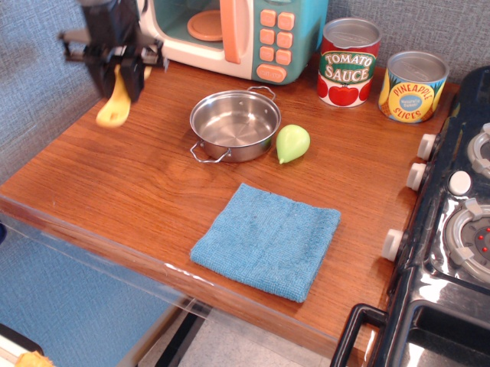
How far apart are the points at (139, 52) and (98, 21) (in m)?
0.046
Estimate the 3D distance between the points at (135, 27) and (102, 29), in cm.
3.8
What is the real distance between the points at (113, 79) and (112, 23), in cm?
7.9
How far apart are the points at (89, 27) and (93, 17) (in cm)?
1.3
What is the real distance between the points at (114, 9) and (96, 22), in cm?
2.1
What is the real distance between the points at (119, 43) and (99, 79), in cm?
5.0
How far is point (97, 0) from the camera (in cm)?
38.5
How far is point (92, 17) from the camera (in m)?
0.405
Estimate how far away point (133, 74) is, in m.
0.441
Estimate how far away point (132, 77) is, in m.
0.444
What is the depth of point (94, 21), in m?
0.407
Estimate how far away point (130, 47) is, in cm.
42.4
